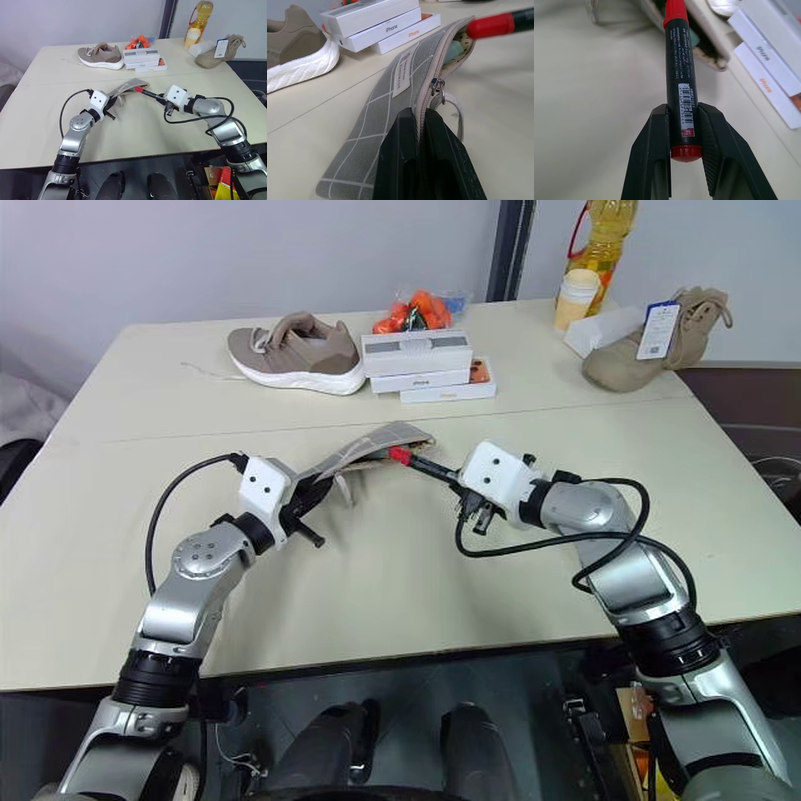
the red marker near <680, 79> observed depth:
9.2 cm.
pixel <598, 35> observed depth:
18.8 cm.
pixel <774, 100> observed depth:
29.5 cm.
pixel <776, 22> observed depth:
26.6 cm.
pixel <790, 75> observed depth:
27.4 cm.
pixel <742, 18> observed depth:
29.2 cm.
pixel <785, 69> z-depth:
27.6 cm.
